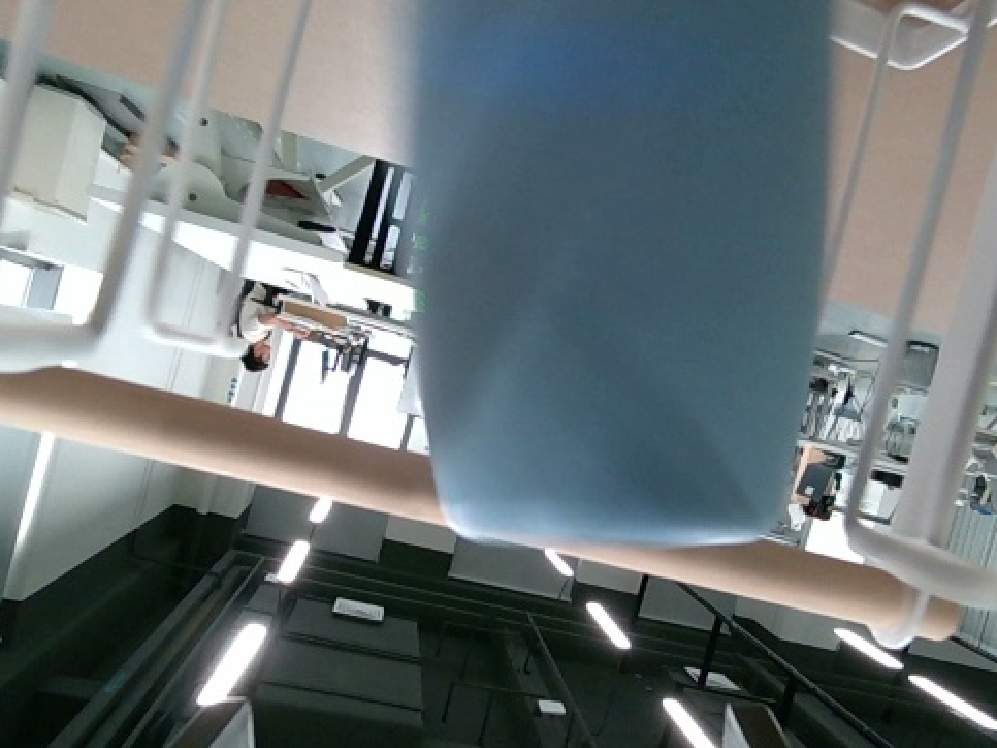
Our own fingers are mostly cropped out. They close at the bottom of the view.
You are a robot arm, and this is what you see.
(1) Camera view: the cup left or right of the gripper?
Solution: Right.
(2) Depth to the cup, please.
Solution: 107 millimetres.
